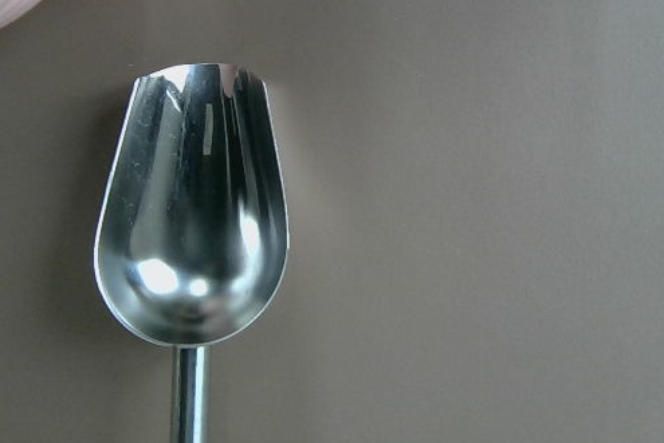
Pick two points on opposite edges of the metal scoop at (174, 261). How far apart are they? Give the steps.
Physical size ≈ 9.6 cm
Opposite edges: (95, 243), (278, 285)
Size in pixels = √((278 - 95)² + (285 - 243)²) = 188 px
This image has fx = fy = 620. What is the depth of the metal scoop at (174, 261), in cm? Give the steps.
Distance = focal length × physical size / size in pixels = 620 × 9.6 / 188 = 31.7 cm
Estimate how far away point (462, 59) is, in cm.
34.4
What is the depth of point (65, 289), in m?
0.354
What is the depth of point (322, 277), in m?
0.348
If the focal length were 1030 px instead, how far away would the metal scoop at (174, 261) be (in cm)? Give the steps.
Distance = focal length × physical size / size in pixels = 1030 × 9.6 / 188 = 52.6 cm
